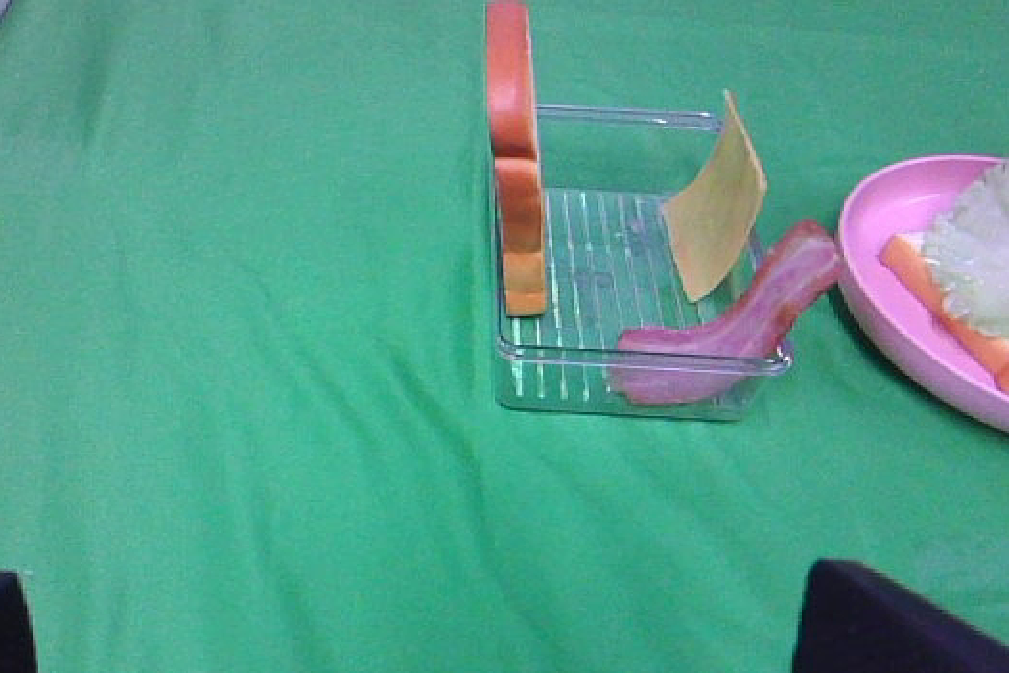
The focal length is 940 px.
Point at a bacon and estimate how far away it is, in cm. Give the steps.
Pixel: (804, 263)
Edges: (624, 392), (840, 256)
Size in the image = sqrt((840 - 624)^2 + (392 - 256)^2) = 255 px
Actual size ≈ 11.1 cm
Distance from the camera = focal length * actual size / size in the image = 940 * 11.1 / 255 = 40.9 cm
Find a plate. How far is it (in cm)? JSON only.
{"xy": [898, 200], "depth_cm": 55.9}
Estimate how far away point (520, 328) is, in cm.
49.8
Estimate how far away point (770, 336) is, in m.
0.443
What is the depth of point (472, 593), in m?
0.398
